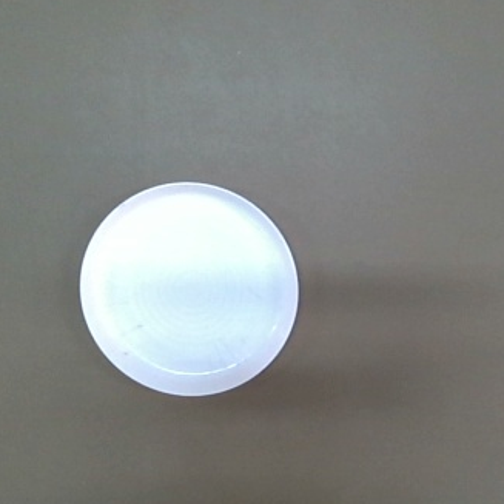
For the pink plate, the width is 18.7 cm.
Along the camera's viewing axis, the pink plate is 52.4 cm out.
